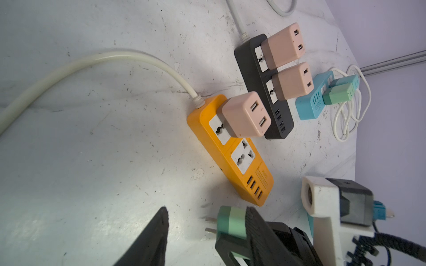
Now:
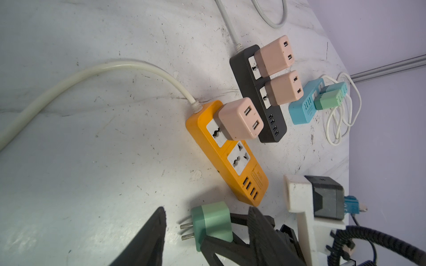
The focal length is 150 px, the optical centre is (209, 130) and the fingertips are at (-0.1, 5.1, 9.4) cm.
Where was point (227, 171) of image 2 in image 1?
[231, 169]
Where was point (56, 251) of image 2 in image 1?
[50, 253]
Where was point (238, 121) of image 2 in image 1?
[244, 117]
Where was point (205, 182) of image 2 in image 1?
[207, 180]
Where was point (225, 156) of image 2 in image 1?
[229, 154]
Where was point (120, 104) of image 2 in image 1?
[116, 98]
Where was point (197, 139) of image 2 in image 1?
[199, 135]
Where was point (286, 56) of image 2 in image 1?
[296, 46]
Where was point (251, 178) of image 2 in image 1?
[255, 177]
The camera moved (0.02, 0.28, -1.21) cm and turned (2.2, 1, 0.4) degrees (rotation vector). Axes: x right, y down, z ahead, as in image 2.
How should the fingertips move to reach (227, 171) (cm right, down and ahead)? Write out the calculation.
In image 1: (231, 169)
Lens distortion: small
Corrected for the turn = (231, 169) rotated by (-2.2, -1, -0.4) degrees = (229, 175)
Disparity in y = 175 - 171 = 4 px, too small to triangulate
Depth by eye: about 20.2 cm
Right of the camera: about 2.4 cm
Down from the camera: about 5.2 cm
Offset = (right, down, depth) - fingertips = (2.4, 5.2, 20.2) - (-0.1, 5.1, 9.4) = (2.5, 0.1, 10.8) cm
Between the fingers? no
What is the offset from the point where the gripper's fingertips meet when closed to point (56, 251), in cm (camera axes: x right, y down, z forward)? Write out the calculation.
In image 1: (50, 253)
Lens distortion: small
Corrected for the turn = (50, 253) rotated by (-2.2, -1, -0.4) degrees = (40, 267)
Disparity in x = 40 - 56 = -16 px
Pixels from centre = 40 - 209 = -169 px
Depth = (focal length * move right - pixels from centre * move ahead) / disparity = (150 * 0.02 - (-169) * (-1.21)) / (-16) = (3 - 204.49) / (-16) = -201.49 / (-16) = 12.6 cm
Right of the camera: about -12.9 cm
Down from the camera: about 9.5 cm
Offset = (right, down, depth) - fingertips = (-12.9, 9.5, 12.6) - (-0.1, 5.1, 9.4) = (-12.8, 4.4, 3.2) cm
Between the fingers? no
